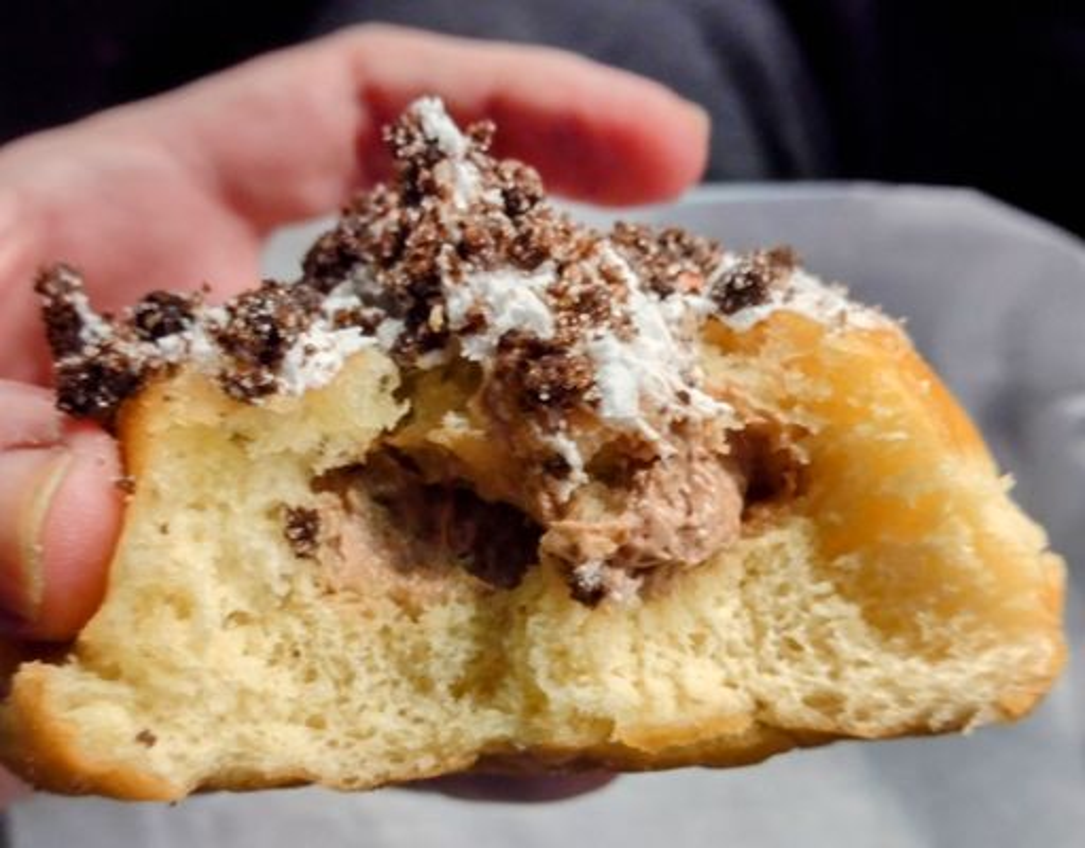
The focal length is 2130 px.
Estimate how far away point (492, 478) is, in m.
0.186
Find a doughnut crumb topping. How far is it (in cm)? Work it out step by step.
Pixel: (513, 333)
Opposite edges: (43, 276), (882, 321)
Size in pixels = sqrt((882 - 43)**2 + (321 - 276)**2) = 840 px
Real size ~ 7.2 cm
Depth = focal length * real size / size in pixels = 2130 * 7.2 / 840 = 18.3 cm
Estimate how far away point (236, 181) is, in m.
0.270
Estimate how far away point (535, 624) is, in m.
0.184
